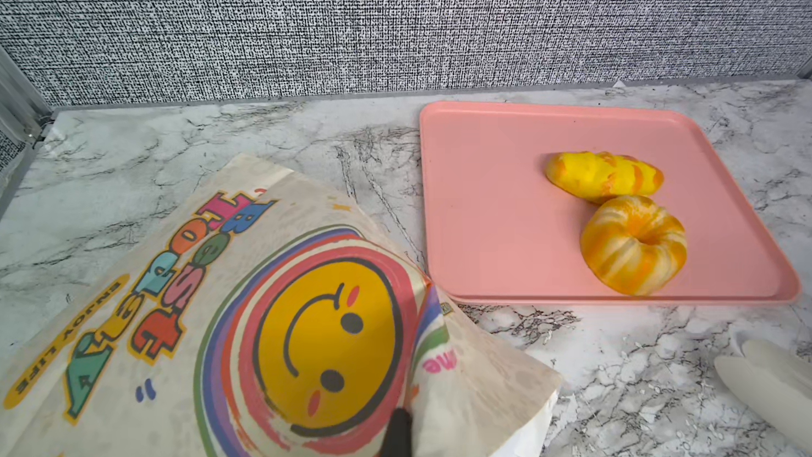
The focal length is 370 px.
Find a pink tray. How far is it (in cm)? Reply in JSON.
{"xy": [504, 223], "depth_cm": 39.6}
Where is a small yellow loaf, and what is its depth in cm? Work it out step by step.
Position in the image: (603, 175)
Edge pixels: (547, 177), (663, 177)
Apparent size = 663 - 547 = 116 px
Real size: about 12.4 cm
Depth = focal length * real size / apparent size = 370 * 12.4 / 116 = 39.6 cm
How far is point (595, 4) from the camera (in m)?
0.495
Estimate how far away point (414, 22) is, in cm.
47.5
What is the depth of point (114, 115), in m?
0.443
